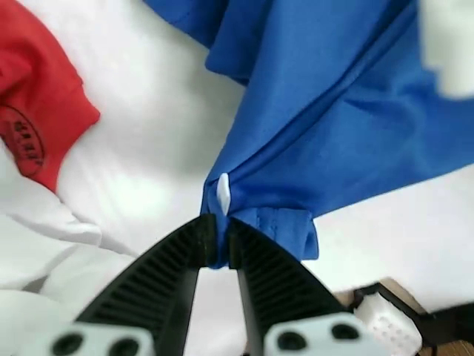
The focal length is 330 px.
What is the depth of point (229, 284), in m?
0.214
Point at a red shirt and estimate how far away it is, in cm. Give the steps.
Pixel: (37, 111)
Opposite edges: (49, 32), (49, 190)
Span in pixels = 190 − 32 = 158 px
True span ≈ 6.9 cm
Distance from the camera = focal length × true span ÷ span in pixels = 330 × 6.9 ÷ 158 = 14.4 cm
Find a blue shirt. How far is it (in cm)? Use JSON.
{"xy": [333, 126], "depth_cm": 14.2}
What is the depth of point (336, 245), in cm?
20.2
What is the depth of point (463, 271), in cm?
22.3
